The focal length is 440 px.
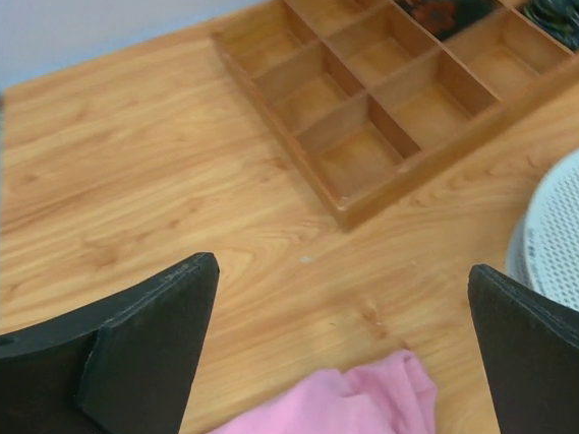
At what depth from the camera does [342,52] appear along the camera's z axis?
461mm

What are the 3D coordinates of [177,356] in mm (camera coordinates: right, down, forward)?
(-29, 37, 122)

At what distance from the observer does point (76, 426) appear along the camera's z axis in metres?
0.08

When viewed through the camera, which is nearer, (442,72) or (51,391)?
(51,391)

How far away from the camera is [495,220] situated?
36.4 centimetres

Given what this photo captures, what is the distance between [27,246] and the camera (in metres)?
0.46

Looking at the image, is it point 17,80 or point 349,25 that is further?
point 17,80

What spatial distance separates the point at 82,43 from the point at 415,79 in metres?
0.40

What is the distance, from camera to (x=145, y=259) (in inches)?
16.74

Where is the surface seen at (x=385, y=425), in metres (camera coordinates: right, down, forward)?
(0.065, 0.142, 0.293)

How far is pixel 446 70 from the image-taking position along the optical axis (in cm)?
41.2

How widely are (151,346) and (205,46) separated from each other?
496 millimetres

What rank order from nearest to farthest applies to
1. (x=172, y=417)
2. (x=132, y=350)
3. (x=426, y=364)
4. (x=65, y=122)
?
(x=132, y=350) → (x=172, y=417) → (x=426, y=364) → (x=65, y=122)

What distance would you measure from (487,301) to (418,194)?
281 mm

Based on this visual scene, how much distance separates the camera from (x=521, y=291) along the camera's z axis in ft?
0.35

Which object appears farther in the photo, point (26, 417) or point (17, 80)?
point (17, 80)

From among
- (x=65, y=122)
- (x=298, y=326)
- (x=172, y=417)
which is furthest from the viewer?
(x=65, y=122)

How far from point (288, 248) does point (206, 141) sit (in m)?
0.16

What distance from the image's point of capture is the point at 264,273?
39.3cm

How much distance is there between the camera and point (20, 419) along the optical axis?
0.218ft

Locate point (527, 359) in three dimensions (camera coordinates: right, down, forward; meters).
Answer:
(0.054, 0.033, 0.094)

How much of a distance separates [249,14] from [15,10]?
25.3 cm
